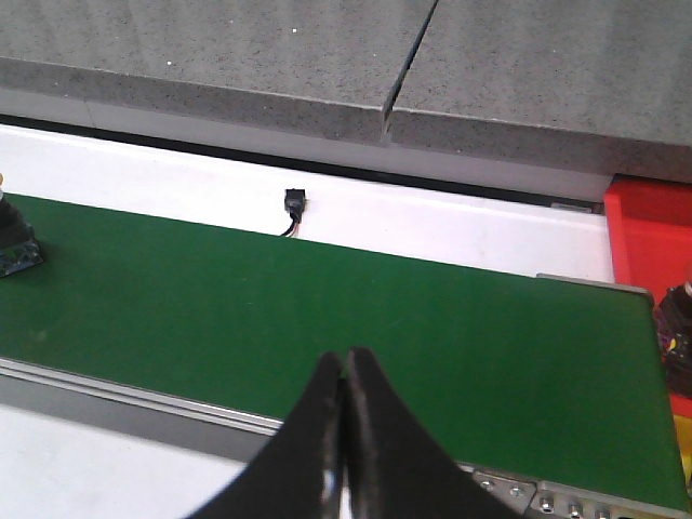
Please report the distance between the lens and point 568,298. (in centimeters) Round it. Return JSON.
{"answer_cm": 37}
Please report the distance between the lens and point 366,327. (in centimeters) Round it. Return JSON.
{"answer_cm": 36}
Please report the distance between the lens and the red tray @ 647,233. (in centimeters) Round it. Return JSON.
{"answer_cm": 51}
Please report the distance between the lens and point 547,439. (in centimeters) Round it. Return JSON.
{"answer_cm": 30}
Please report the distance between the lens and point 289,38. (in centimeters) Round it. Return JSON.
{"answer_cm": 62}
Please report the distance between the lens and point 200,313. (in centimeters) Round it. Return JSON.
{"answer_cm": 37}
